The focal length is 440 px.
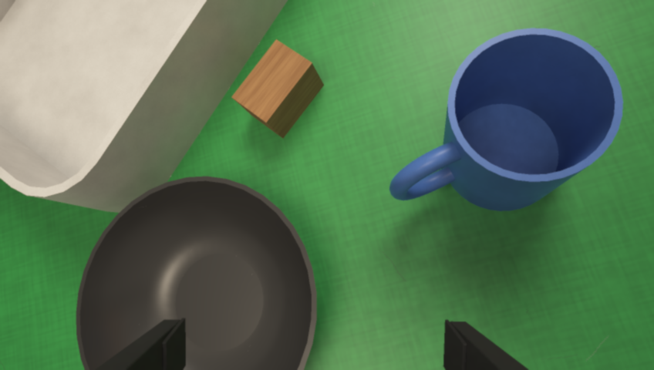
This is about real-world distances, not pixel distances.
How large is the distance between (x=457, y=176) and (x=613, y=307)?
0.114m

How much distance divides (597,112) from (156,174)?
26.8cm

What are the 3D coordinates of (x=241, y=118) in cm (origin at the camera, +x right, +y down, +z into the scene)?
(-6.3, -4.9, 32.2)

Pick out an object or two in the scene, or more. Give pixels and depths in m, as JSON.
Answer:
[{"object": "block", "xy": [279, 89], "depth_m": 0.282}, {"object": "bowl", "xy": [200, 277], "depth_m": 0.300}, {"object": "mug", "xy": [520, 121], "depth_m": 0.275}]

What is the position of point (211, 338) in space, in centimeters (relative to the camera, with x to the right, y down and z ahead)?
(-7.6, 10.1, 29.0)

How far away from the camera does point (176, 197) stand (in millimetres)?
286

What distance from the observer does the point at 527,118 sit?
0.274 meters

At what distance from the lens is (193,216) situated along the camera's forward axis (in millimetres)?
297

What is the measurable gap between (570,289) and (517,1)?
0.614ft

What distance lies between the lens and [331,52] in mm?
317

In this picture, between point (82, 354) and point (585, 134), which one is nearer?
point (585, 134)

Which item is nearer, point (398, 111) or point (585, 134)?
point (585, 134)

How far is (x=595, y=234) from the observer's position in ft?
0.842

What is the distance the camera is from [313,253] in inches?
11.45

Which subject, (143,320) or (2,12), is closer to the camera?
(143,320)

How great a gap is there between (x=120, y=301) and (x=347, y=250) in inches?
6.02

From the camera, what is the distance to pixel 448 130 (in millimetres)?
213

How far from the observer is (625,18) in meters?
0.277
